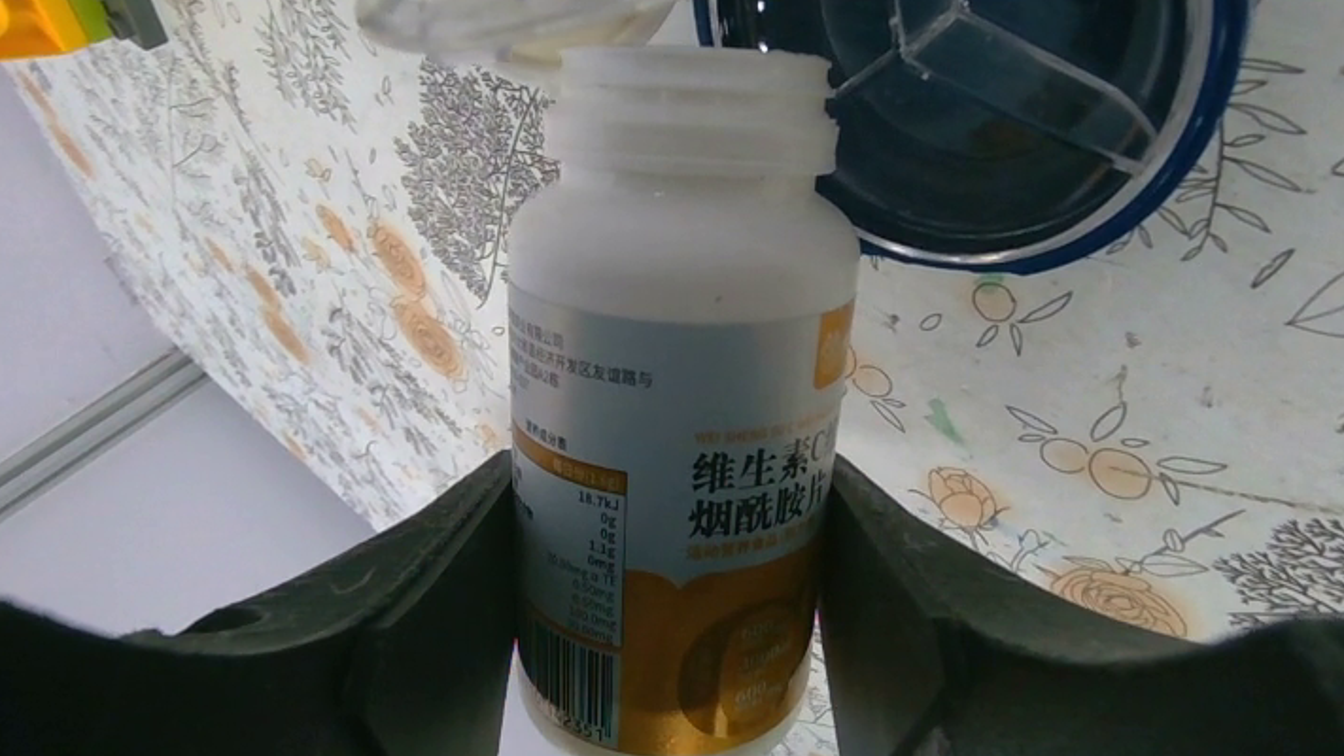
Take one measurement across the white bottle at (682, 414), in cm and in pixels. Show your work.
True size: about 4.4 cm
Edge pixels: (513, 414), (836, 414)
Apparent size = 836 - 513 = 323 px
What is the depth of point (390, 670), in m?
0.07
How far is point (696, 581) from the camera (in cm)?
10.7
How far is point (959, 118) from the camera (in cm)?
12.1
